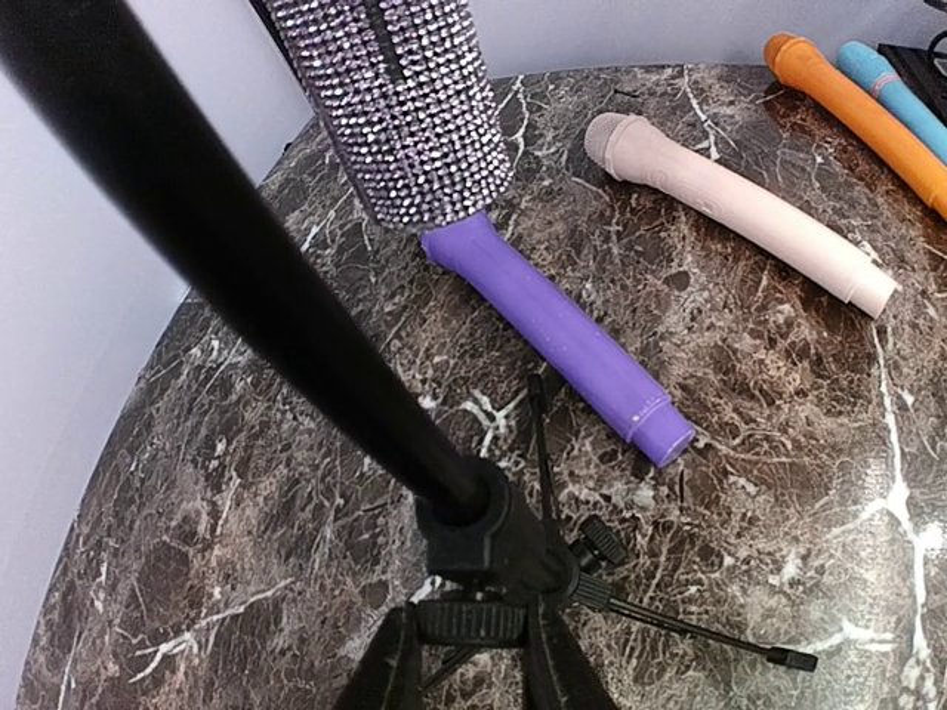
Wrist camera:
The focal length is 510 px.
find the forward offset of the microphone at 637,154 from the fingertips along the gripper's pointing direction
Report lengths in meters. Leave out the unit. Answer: 0.275
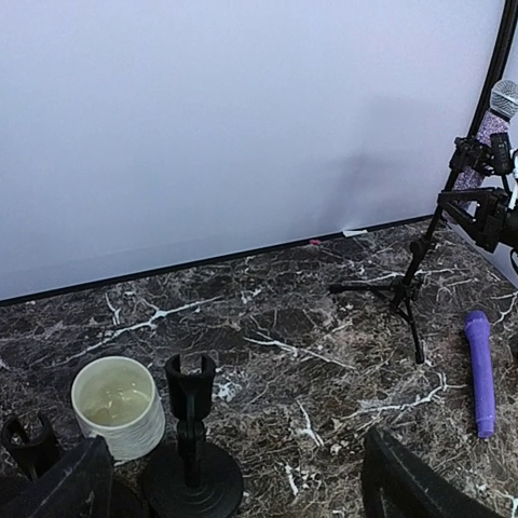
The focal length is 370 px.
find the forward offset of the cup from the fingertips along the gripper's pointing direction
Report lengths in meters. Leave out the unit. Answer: 0.228
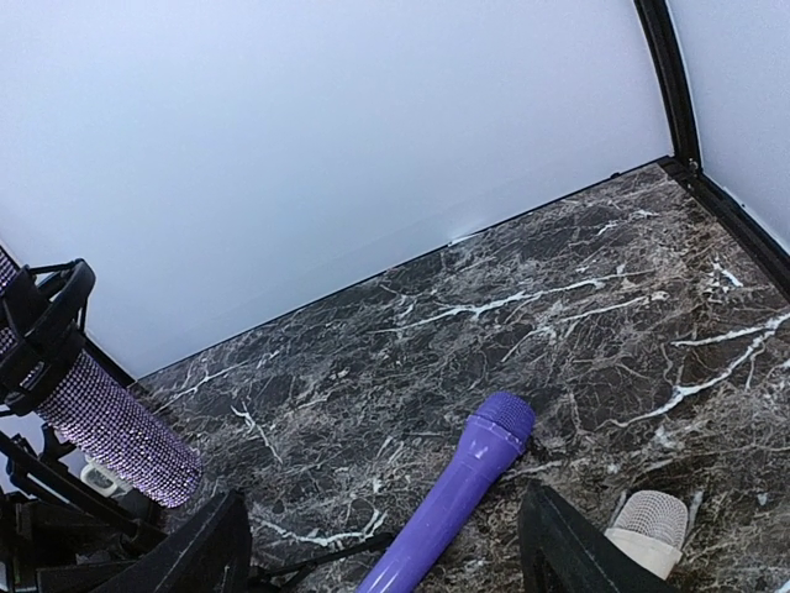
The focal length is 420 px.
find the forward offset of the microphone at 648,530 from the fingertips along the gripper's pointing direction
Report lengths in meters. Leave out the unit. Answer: 0.039
